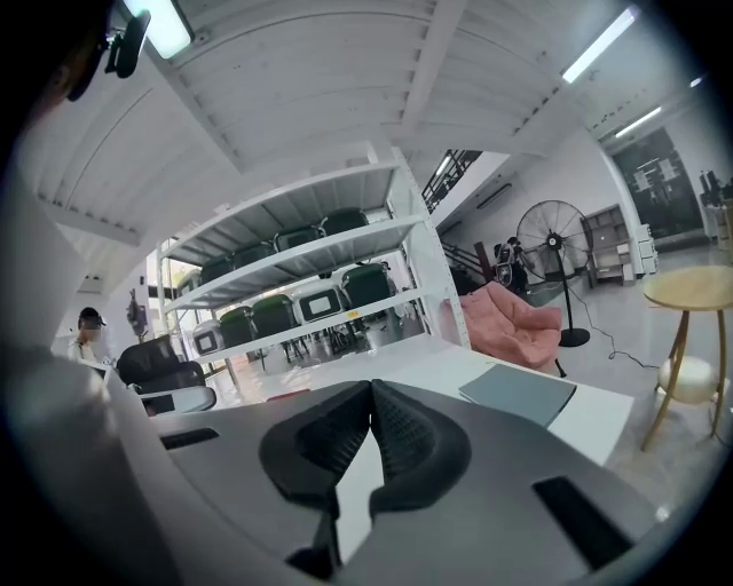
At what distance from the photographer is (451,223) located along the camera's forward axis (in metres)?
5.021

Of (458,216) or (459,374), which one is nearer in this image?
(459,374)

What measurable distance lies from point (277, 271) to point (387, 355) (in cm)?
106.4

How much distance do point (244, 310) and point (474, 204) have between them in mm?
5524

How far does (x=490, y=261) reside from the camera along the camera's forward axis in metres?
4.228

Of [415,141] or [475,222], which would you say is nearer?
[415,141]

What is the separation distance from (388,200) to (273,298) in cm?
137.1

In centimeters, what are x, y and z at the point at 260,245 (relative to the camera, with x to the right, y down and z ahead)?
(-73.8, -35.0, 103.3)

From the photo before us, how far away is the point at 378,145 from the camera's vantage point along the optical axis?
1.534 metres

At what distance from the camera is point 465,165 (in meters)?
3.600

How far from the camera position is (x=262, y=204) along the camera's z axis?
3.245 ft

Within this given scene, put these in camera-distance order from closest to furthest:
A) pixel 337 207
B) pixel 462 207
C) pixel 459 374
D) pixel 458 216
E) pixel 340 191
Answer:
pixel 459 374
pixel 340 191
pixel 337 207
pixel 462 207
pixel 458 216

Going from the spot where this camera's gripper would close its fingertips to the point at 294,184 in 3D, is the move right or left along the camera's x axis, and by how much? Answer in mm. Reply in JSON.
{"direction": "left", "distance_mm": 470}

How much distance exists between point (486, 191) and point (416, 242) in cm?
404.6

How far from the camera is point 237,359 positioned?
15.090 feet

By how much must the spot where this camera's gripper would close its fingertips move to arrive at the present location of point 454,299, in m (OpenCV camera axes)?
(0.509, -0.040, 0.870)

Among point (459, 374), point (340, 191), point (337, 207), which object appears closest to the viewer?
point (459, 374)

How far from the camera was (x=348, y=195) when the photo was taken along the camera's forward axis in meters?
1.265

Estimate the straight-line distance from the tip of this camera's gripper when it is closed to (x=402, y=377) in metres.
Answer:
0.546

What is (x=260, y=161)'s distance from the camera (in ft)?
4.696

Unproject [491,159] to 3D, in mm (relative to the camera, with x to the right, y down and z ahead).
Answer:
(2442, -2761, 2497)

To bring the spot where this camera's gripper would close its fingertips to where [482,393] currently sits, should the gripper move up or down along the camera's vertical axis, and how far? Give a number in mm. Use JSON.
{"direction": "down", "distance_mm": 172}

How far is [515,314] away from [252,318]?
208.8 centimetres

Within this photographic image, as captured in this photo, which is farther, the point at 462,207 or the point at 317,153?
the point at 462,207

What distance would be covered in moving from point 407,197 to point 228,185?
6.363ft

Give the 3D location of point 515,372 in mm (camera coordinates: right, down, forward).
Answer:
(368, 191, 341)

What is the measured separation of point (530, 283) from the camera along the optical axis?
132.70 inches
